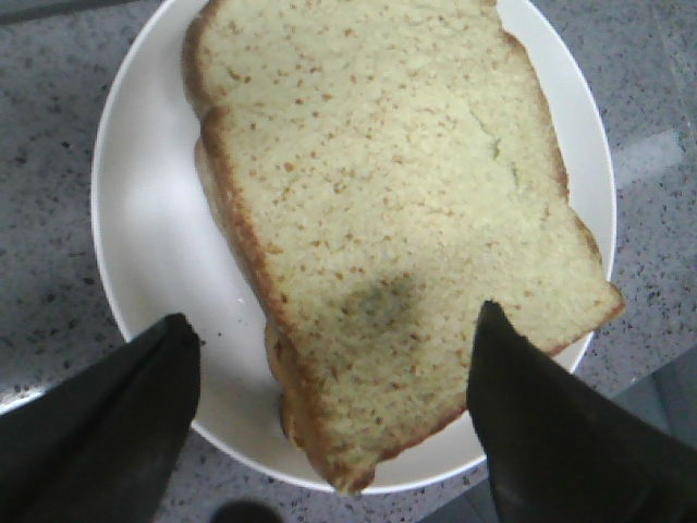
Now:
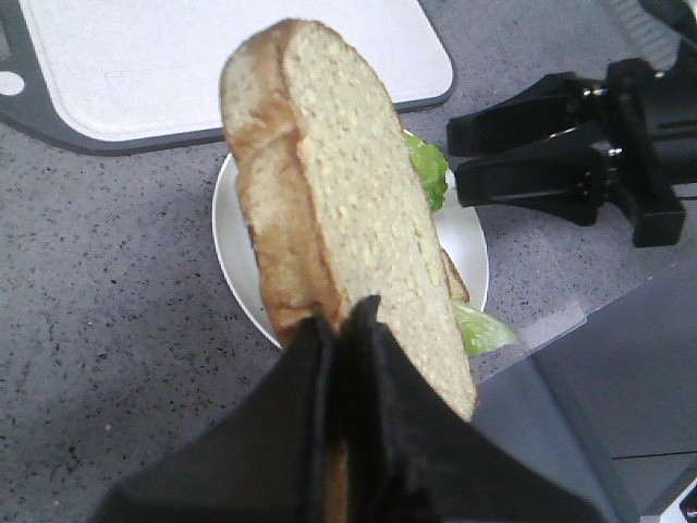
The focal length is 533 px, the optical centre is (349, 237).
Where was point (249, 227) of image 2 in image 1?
moved
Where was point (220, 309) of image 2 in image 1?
hidden
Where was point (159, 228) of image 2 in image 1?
[12, 191]
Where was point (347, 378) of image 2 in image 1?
moved
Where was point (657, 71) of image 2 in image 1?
out of view
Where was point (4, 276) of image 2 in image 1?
out of view
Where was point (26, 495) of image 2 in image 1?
out of view
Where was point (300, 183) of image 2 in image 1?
moved
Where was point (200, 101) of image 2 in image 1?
out of view
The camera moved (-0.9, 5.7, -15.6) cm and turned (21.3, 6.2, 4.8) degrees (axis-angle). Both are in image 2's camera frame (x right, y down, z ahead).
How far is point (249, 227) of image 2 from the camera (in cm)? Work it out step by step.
Same point in image 1: it moved, so can't triangulate
Depth ≈ 12.3 cm
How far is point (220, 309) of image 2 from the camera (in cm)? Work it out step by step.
Same point in image 1: hidden, so can't triangulate
Depth ≈ 29.0 cm
